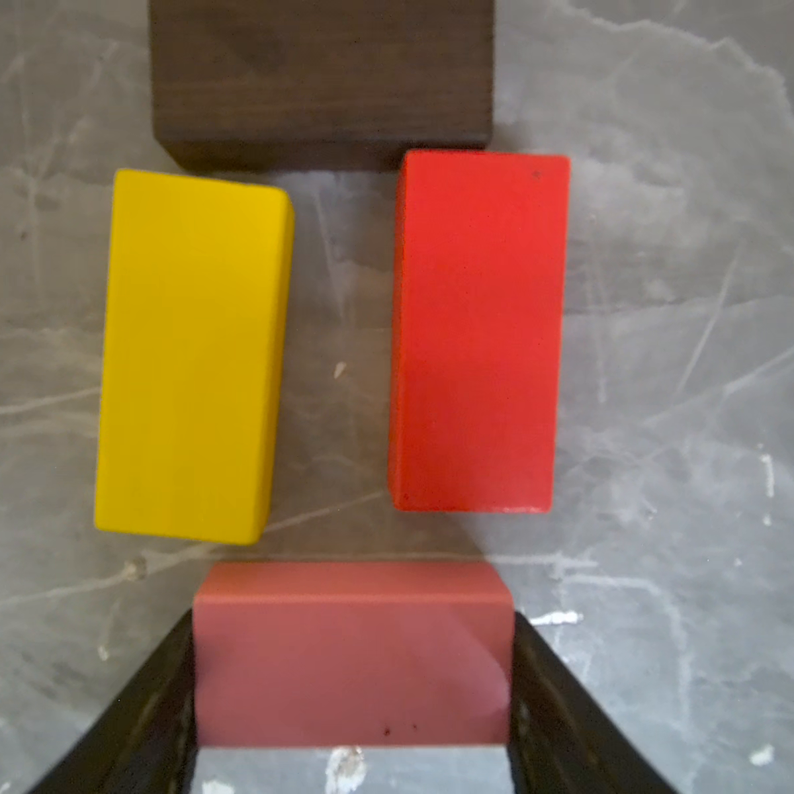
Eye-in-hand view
1. Determine whether the red block seen at (481,213) is within 17 cm of the end-effector fingertips.
A) Yes
B) No
A) Yes
2. Which way to the dark brown block seen at (286,84) from the tool tip, left or right?
A) left
B) right
A) left
3. how far should the hand go to the side and up or down to be in front of the yellow block seen at (203,235)
A) right: 2.5 cm, then up: 7.5 cm
B) right: 2.5 cm, then down: 7.5 cm
C) left: 2.5 cm, then down: 7.5 cm
D) left: 2.5 cm, then up: 7.5 cm
D) left: 2.5 cm, then up: 7.5 cm
4. Tell me how much farther the gripper must advance to line up with the dark brown block seen at (286,84).
A) 0.7 cm
B) 2.8 cm
C) 1.5 cm
D) 0.4 cm
B) 2.8 cm
5. If the end effector travels 4 cm straight along where it's pointed, does it stop short of the yellow block seen at (203,235)?
A) Yes
B) No
B) No
